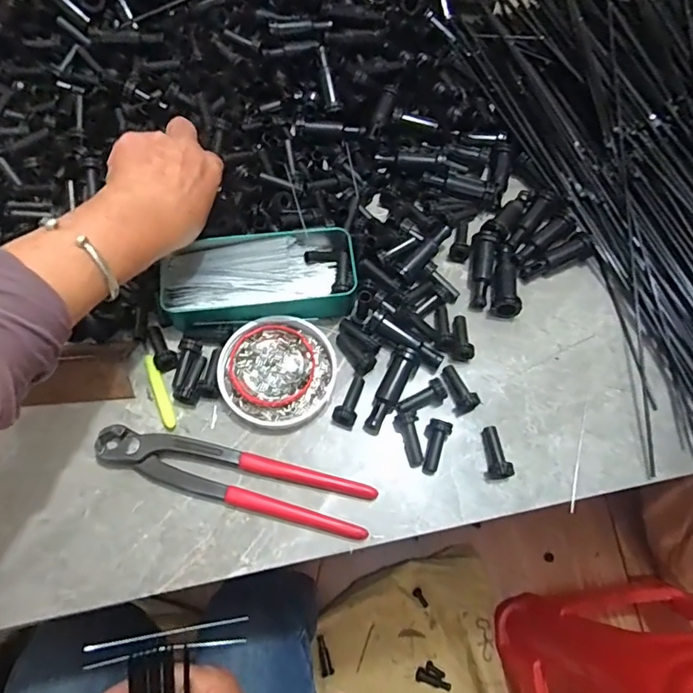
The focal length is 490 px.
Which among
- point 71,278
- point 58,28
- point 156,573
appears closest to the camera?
point 71,278

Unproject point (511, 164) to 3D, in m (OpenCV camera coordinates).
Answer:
(0.161, -0.177, 0.479)

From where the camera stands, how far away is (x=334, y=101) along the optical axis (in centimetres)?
47.7

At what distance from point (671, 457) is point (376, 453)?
0.759 feet

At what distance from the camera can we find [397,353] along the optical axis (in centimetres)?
38.6

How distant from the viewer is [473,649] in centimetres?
100.1

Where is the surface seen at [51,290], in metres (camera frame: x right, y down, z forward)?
(-0.159, -0.030, 0.264)

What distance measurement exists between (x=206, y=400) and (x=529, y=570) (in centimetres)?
105.2

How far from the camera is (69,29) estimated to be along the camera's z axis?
0.48 m

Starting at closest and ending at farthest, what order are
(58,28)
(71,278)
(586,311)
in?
(71,278)
(586,311)
(58,28)

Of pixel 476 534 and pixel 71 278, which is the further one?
pixel 476 534

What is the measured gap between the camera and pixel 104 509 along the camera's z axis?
1.143 ft

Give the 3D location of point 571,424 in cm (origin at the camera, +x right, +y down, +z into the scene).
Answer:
(17.8, 6.1, 38.9)

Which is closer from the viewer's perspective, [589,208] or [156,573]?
[156,573]

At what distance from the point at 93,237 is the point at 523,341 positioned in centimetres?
32.9

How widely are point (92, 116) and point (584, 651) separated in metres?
1.05

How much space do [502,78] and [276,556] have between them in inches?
19.92

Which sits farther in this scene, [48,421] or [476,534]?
[476,534]

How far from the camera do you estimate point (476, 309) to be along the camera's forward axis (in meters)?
0.43

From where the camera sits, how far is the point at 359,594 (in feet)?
3.42

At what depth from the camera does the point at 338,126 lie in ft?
1.54

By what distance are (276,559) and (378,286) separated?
0.736 feet

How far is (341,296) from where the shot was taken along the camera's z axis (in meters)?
0.39
